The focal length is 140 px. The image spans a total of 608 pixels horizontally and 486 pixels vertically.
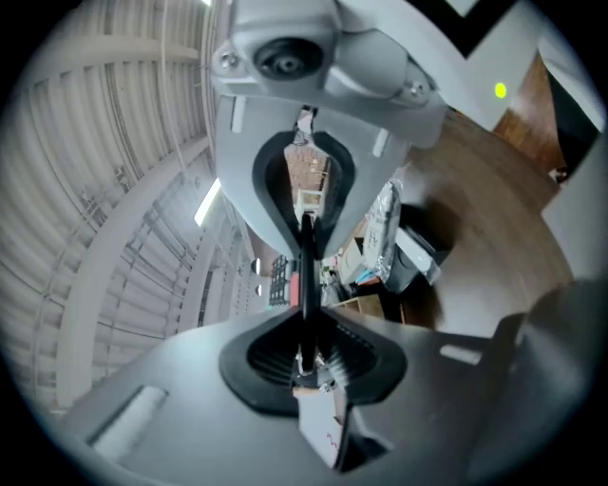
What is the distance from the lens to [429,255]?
25.3 cm

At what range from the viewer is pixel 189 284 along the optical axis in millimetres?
2135

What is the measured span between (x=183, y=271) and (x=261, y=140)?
298.8 cm

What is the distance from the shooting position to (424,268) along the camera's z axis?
26.5 cm

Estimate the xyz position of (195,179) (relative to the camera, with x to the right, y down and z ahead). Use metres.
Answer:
(-1.633, -0.903, 1.694)

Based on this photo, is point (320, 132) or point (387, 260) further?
point (387, 260)

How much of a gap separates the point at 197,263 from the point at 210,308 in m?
0.972

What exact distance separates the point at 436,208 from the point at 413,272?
19.1 cm

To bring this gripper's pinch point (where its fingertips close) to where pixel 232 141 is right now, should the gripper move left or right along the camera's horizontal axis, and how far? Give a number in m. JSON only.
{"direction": "left", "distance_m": 0.057}

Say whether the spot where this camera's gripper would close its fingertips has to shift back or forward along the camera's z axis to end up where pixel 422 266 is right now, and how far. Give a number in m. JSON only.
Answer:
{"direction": "forward", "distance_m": 0.161}

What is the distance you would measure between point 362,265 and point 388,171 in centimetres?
53.6

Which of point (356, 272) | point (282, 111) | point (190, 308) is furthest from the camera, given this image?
point (190, 308)

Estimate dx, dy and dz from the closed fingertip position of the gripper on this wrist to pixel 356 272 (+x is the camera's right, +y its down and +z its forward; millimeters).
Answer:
(219, 90, 505)

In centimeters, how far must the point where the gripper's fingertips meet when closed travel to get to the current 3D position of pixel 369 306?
32.7

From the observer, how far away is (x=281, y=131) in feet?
0.250

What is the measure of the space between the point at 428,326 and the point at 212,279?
341.5 cm

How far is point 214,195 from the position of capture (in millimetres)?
2140

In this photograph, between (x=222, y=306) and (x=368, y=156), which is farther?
(x=222, y=306)

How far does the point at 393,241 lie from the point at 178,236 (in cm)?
285.5

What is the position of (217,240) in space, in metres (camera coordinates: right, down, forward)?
(-1.987, -0.011, 2.881)

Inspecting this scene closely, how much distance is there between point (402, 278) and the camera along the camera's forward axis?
334mm

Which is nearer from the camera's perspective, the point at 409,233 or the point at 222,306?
the point at 409,233

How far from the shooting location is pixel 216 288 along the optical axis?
279.5cm

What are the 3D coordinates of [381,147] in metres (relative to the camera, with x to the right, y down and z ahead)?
(0.050, -0.062, 0.079)

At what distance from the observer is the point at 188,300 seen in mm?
1976

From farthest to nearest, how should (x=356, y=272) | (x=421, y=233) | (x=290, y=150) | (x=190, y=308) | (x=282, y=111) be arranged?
(x=290, y=150)
(x=190, y=308)
(x=356, y=272)
(x=421, y=233)
(x=282, y=111)

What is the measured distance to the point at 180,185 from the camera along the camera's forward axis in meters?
1.851
